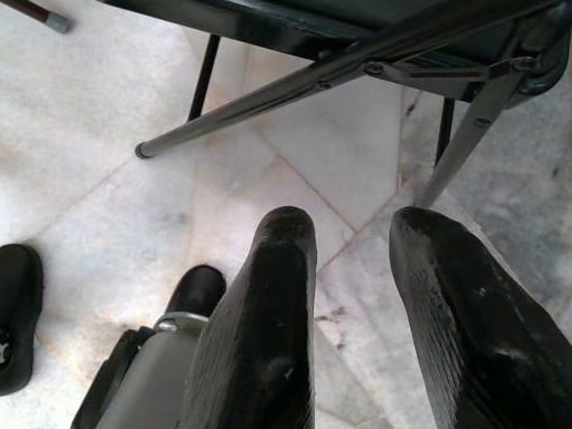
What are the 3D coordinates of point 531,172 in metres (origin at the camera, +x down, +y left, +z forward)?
(-0.068, -0.399, 0.709)

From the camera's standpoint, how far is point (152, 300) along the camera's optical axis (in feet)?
2.135

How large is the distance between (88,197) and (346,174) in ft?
1.246

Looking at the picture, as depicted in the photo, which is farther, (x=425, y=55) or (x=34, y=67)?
(x=34, y=67)

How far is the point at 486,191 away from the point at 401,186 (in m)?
0.140

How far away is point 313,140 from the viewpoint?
0.686m

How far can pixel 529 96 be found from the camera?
0.925 feet

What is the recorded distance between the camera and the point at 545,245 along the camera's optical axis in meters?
0.704

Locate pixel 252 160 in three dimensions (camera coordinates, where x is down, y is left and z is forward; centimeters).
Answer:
(-8.2, 5.0, 67.6)

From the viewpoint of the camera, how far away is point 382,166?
2.268 ft

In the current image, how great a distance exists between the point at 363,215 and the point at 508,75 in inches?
17.16

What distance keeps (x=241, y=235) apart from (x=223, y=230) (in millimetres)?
27

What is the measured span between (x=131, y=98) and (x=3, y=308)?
1.082ft

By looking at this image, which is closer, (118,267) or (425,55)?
(425,55)

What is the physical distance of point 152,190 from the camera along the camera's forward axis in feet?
2.177

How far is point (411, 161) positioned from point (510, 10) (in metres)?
0.529

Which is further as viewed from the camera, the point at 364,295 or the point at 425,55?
the point at 364,295

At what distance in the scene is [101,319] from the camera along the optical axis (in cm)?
64.7

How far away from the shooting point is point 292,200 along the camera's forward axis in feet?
2.212

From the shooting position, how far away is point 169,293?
65.2cm

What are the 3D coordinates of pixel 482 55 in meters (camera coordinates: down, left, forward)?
(-0.095, -0.118, 0.259)
